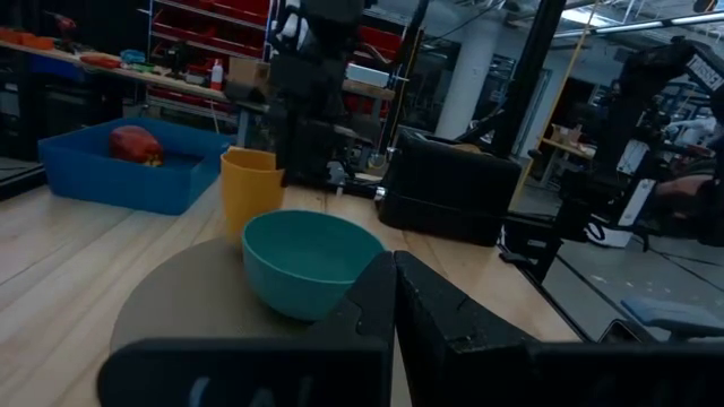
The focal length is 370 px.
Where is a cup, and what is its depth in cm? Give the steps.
Location: (252, 191)
Endpoints: (222, 195), (283, 195)
Span in the image = 283 - 222 = 61 px
Physical span ≈ 6.7 cm
Depth = focal length · physical span / span in the image = 370 · 6.7 / 61 = 40.6 cm
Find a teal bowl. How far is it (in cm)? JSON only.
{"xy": [310, 250], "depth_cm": 44.1}
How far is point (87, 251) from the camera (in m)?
0.383
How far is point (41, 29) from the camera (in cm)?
269.5
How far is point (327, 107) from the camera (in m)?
0.401
